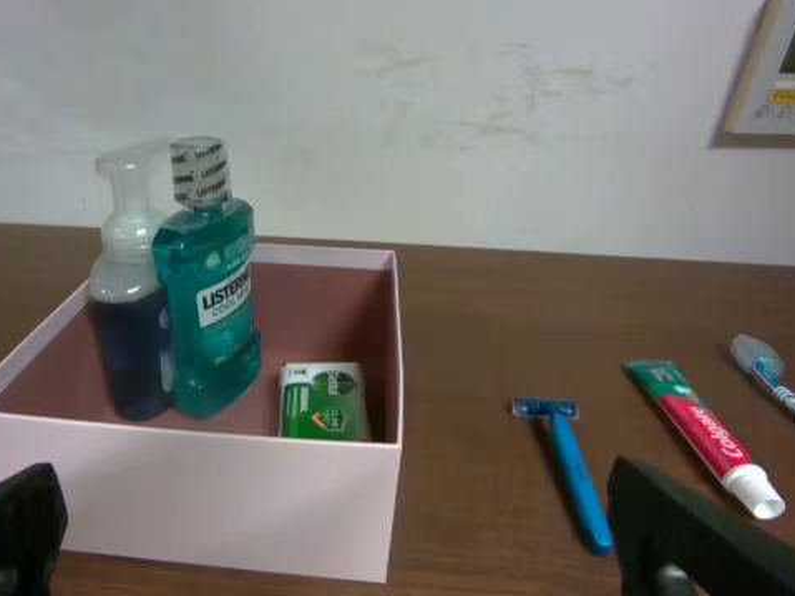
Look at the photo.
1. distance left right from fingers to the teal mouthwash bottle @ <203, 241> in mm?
left: 68 millimeters
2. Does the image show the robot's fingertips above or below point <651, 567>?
above
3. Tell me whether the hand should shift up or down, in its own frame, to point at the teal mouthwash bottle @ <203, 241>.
down
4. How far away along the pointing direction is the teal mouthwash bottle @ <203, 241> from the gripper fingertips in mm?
about 216 millimeters
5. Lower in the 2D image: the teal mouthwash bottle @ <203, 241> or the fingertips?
the fingertips
